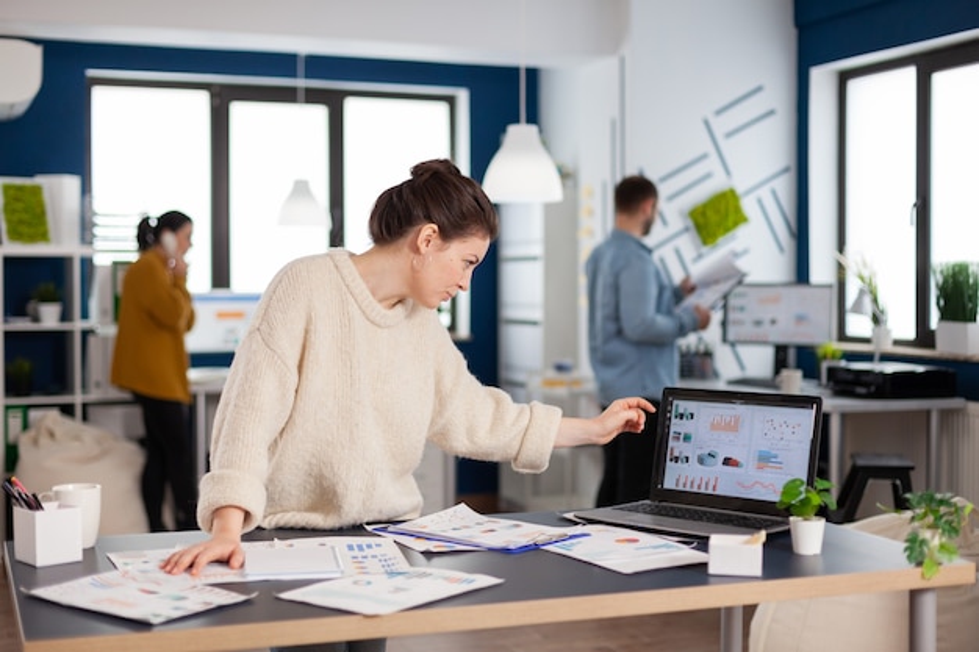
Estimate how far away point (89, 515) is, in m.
2.377
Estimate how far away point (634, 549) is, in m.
2.387
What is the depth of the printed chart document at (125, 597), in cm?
201.8
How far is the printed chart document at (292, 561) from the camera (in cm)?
223.7
